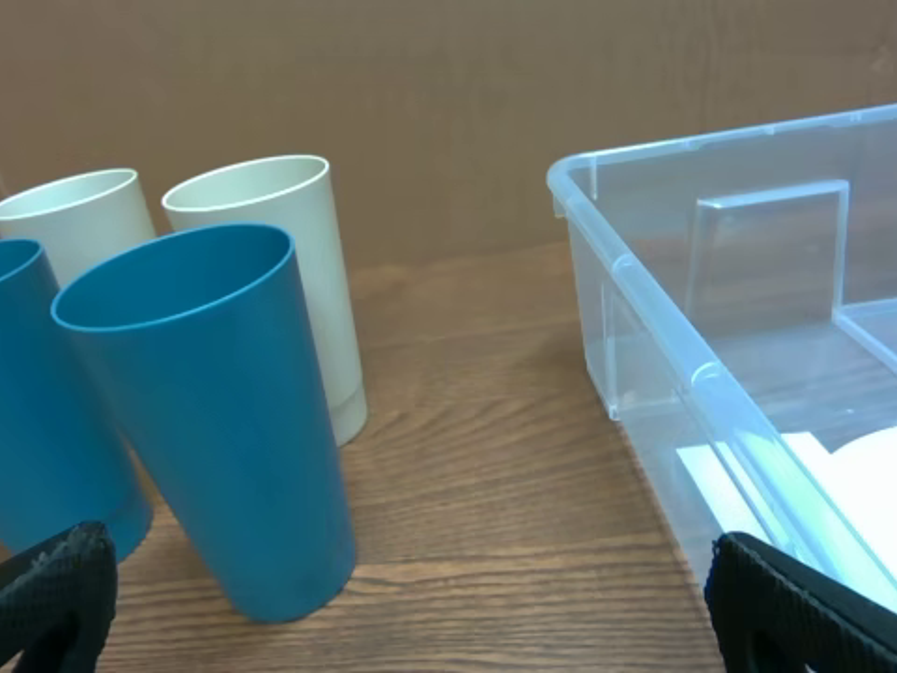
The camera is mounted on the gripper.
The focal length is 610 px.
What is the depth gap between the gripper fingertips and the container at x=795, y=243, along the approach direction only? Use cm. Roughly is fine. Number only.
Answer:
32
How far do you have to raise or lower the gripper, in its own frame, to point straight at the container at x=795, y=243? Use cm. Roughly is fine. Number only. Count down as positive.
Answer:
5
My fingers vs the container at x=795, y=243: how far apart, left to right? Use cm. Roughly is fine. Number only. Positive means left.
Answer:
-25
